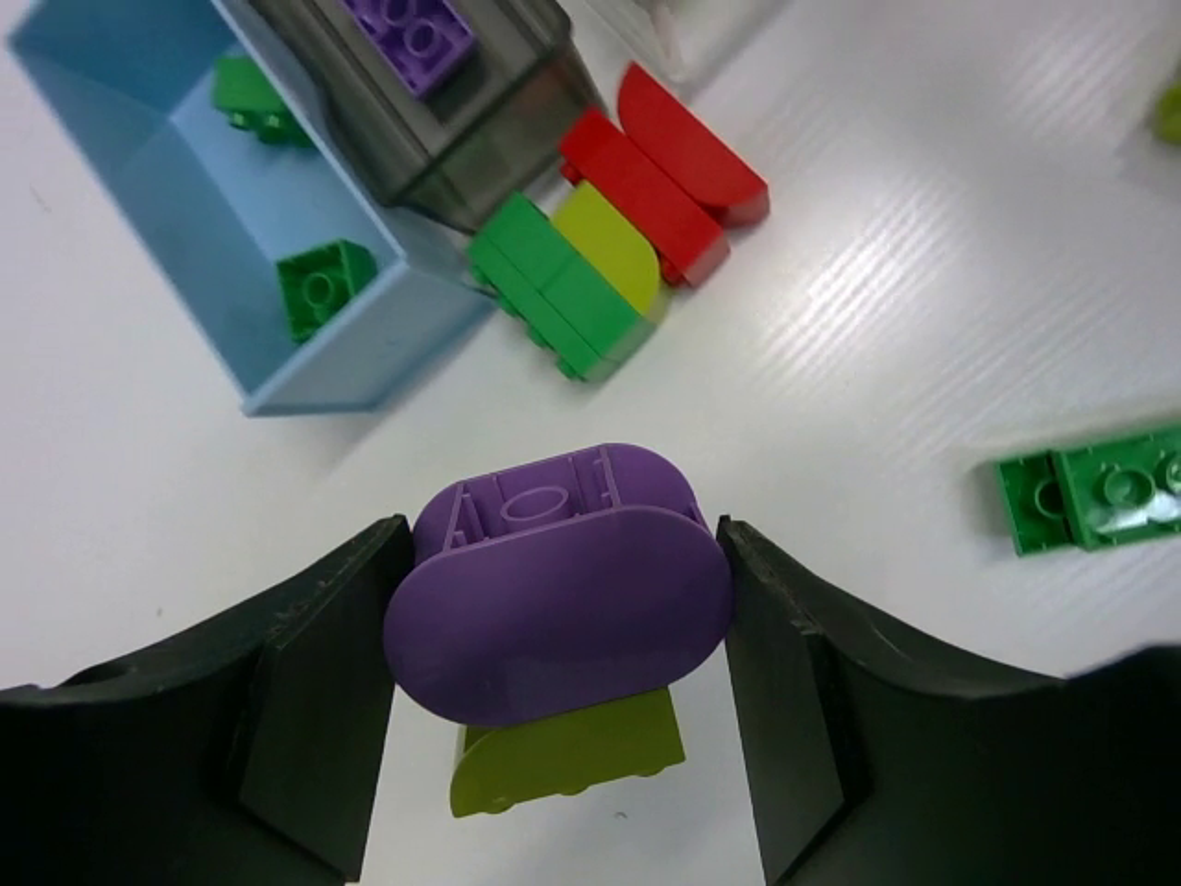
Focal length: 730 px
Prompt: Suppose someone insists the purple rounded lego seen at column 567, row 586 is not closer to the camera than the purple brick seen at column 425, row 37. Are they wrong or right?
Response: wrong

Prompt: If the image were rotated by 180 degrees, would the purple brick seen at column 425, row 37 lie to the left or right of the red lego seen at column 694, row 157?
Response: right

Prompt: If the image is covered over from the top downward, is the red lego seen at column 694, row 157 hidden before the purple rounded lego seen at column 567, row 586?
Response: yes

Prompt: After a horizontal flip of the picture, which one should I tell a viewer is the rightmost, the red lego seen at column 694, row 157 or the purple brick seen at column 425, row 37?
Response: the purple brick

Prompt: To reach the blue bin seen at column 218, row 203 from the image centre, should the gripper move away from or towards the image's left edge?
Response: towards

